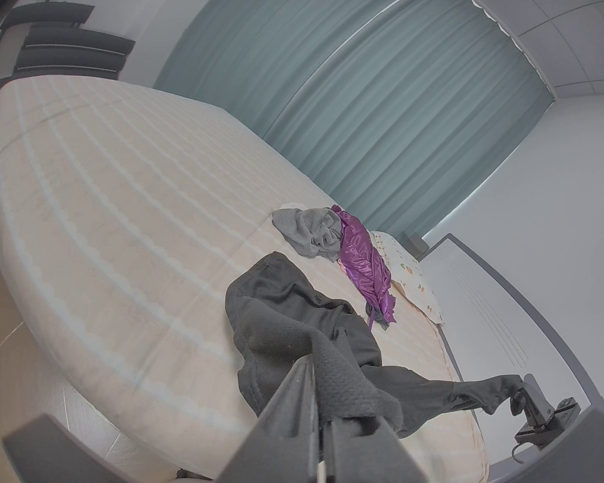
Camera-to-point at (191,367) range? 0.183 m
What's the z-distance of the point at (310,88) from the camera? 1.430 m
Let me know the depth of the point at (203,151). 0.585 m
